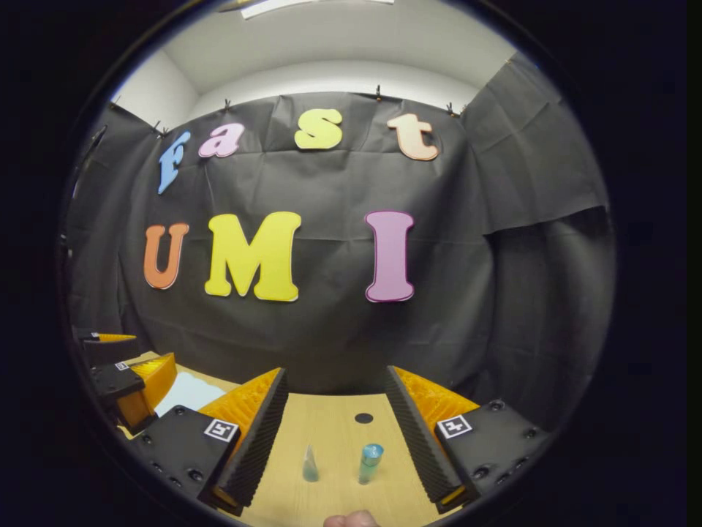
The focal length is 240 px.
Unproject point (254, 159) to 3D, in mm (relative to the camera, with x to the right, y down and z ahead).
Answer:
(-331, -432, 738)

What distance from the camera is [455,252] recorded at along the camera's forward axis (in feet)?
2.470

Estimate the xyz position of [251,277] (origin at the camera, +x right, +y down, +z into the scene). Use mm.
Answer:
(-311, 43, 706)

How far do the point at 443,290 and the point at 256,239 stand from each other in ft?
2.053

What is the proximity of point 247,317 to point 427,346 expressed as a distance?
0.595m

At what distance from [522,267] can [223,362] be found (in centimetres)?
110.7

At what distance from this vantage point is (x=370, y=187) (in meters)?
0.754

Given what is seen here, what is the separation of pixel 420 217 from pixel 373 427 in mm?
735

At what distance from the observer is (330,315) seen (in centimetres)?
70.2

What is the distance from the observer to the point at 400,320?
717mm

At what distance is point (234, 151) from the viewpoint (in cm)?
73.4

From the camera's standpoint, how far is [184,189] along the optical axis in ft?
2.297

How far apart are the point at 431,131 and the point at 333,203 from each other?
1.802 ft

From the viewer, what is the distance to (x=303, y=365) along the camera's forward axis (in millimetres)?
698

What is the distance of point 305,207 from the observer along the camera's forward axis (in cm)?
73.4

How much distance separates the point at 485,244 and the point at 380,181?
1.449 ft

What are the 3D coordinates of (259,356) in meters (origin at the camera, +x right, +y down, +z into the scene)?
(-0.300, 0.343, 0.693)

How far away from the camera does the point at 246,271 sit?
0.706 m
